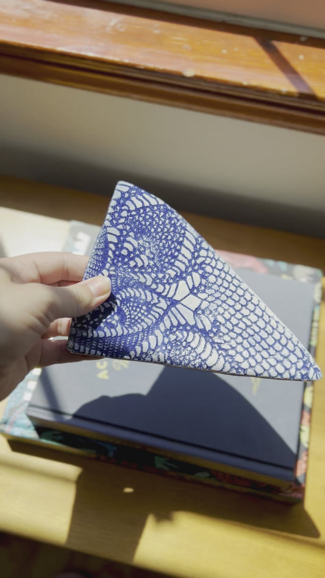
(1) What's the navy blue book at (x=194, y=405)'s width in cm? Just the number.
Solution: 17.0
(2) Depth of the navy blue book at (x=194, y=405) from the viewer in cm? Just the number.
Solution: 42.2
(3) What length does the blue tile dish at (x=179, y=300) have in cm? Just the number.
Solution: 16.0
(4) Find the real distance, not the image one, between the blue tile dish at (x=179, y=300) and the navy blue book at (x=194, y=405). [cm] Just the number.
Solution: 10.7
